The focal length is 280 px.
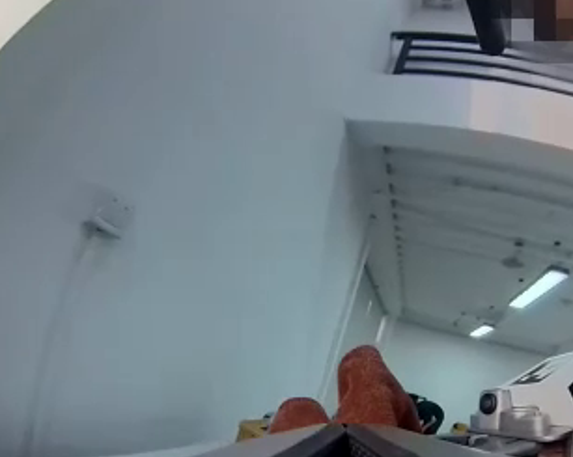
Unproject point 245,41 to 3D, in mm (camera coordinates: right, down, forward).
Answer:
(-150, -616, 895)

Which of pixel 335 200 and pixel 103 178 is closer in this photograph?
pixel 103 178

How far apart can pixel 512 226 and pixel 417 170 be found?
38.00 inches

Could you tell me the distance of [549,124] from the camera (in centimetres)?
109.4

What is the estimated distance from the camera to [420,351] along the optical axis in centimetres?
425.3

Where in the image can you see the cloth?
(366, 388)

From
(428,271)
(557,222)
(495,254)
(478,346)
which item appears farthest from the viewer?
(478,346)

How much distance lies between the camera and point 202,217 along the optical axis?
85.3cm

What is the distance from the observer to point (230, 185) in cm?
94.5

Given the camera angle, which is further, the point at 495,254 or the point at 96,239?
the point at 495,254

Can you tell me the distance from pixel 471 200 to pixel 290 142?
1582mm

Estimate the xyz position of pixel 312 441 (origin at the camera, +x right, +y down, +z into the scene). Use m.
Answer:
(0.007, 0.074, 0.081)

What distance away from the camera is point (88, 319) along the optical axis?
56.0cm

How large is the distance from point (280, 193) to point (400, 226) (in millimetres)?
1838

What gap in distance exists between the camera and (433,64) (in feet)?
5.90

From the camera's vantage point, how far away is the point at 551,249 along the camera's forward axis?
1.83 meters

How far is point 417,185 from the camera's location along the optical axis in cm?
211.7

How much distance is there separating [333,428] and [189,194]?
79.0 cm
